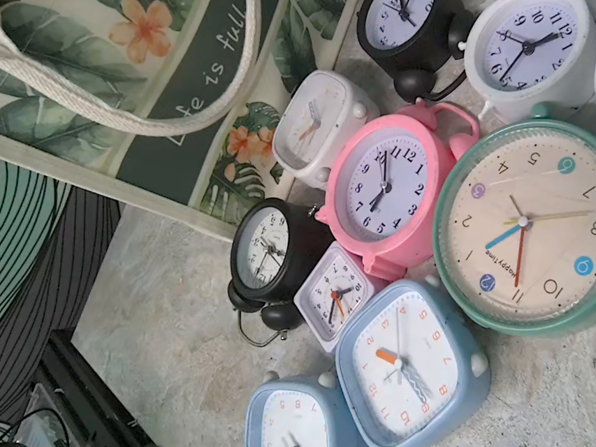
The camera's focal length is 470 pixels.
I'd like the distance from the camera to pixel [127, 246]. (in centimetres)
69.0
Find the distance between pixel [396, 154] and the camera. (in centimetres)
35.8
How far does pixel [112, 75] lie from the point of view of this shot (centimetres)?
36.6
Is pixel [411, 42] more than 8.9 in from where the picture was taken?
Yes
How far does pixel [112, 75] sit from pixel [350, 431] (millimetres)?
287
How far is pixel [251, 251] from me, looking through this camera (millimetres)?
431
